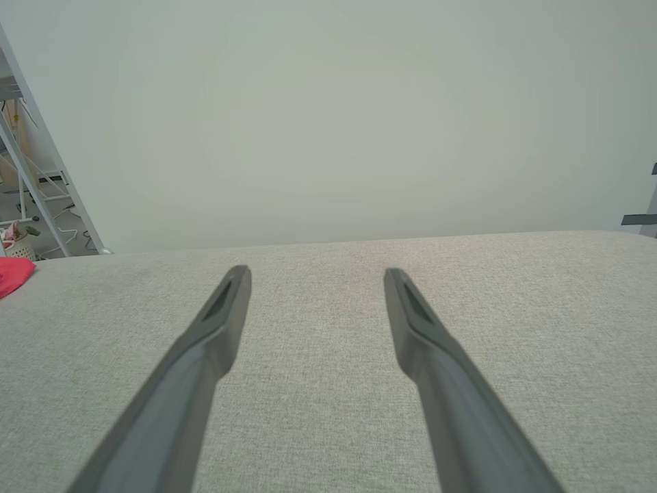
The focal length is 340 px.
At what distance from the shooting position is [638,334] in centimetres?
27.9

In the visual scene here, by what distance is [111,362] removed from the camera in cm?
29.6

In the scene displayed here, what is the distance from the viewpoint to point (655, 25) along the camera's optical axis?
46.1cm

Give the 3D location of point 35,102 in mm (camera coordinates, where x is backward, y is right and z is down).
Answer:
(-655, -624, -308)

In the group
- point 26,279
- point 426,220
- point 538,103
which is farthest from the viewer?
point 426,220

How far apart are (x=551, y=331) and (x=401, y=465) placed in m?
0.175

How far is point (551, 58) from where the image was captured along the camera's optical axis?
1.643ft

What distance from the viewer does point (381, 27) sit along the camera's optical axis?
0.512m

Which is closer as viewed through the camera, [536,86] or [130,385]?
[130,385]

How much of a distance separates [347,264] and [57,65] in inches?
27.79

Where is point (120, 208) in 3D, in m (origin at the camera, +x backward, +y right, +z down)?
(-0.763, -0.496, -0.091)

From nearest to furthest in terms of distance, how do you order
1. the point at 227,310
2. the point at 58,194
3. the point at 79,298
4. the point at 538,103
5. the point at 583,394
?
the point at 227,310 → the point at 583,394 → the point at 79,298 → the point at 538,103 → the point at 58,194

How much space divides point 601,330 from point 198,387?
334mm

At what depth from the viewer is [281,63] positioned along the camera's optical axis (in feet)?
1.827

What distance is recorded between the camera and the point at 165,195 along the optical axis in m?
0.724

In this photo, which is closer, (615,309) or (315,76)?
(615,309)

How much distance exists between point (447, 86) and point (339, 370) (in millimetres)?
478

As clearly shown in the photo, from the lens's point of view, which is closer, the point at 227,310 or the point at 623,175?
the point at 227,310

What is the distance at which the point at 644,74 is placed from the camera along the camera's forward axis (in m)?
0.494

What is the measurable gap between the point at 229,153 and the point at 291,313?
0.435 metres

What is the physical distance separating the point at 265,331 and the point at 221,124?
1.523 feet

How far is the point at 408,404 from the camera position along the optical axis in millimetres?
239

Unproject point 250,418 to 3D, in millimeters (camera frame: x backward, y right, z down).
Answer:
(-238, -57, 124)
